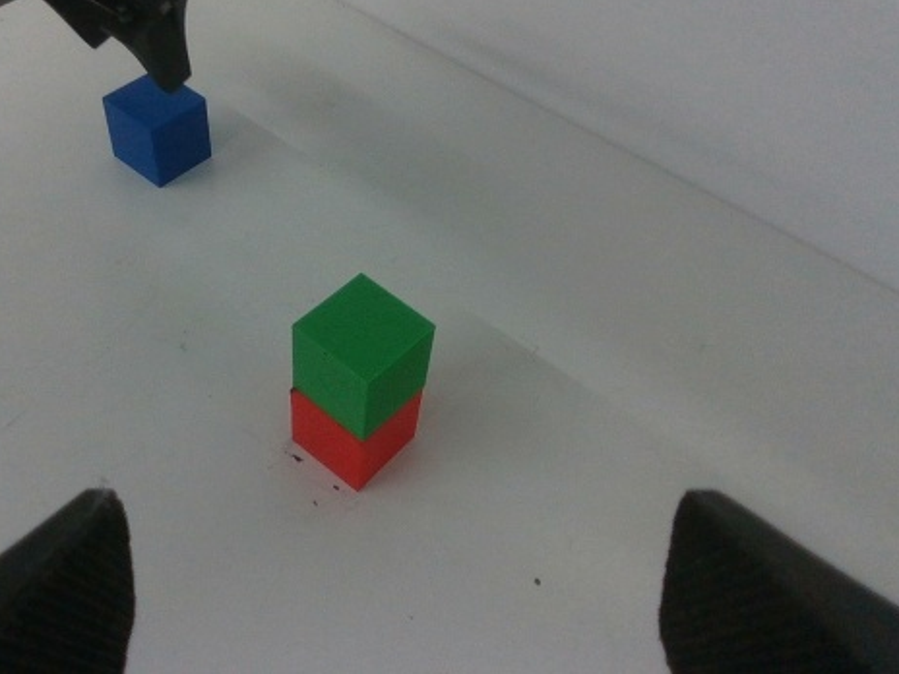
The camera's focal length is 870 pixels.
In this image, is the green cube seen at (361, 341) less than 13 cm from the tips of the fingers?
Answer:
No.
